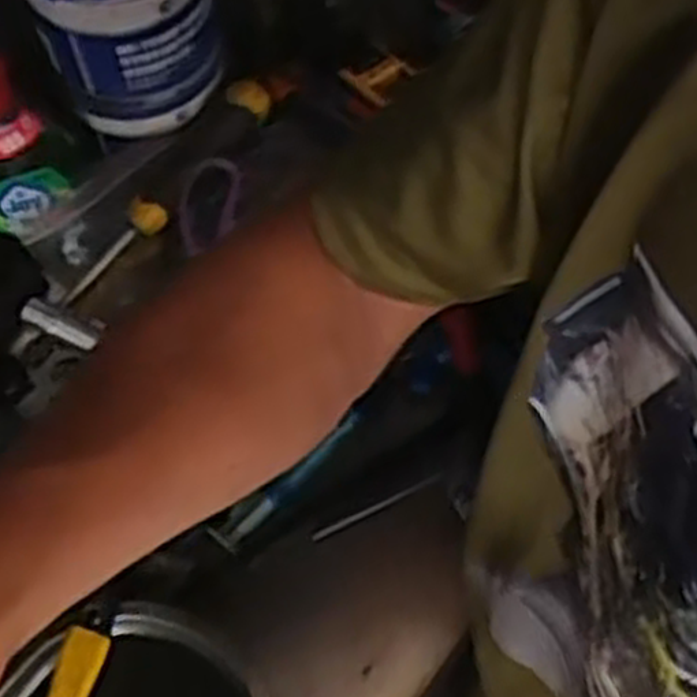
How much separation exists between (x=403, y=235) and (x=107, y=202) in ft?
1.131

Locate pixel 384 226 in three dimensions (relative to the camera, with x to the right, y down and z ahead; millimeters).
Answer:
(13, -42, 377)

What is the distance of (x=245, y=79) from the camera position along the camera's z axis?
674mm

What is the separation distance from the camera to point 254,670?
579 millimetres

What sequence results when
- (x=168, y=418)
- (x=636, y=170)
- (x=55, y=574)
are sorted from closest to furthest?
(x=636, y=170)
(x=55, y=574)
(x=168, y=418)

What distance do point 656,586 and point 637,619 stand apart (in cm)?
2.3

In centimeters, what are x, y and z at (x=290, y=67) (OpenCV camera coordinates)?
(-3.6, -17.6, 69.3)

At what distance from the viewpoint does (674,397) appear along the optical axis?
0.279 meters

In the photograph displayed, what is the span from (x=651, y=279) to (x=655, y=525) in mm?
74

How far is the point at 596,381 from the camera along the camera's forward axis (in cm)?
34.5

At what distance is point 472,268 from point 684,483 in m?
0.111

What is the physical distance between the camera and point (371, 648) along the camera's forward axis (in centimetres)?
58.8

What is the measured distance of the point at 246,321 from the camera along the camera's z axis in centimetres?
38.1

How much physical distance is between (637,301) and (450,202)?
3.34 inches

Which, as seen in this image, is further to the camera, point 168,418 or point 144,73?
point 144,73

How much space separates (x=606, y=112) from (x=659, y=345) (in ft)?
0.214

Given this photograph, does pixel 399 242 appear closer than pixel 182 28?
Yes

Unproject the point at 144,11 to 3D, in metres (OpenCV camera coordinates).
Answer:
(-0.106, -0.175, 0.578)

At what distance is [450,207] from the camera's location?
1.165ft

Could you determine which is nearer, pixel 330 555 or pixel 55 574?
pixel 55 574

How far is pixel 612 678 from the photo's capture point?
375 millimetres

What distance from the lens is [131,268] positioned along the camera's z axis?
681mm

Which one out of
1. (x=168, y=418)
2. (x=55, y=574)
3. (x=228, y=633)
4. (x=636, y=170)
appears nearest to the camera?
(x=636, y=170)
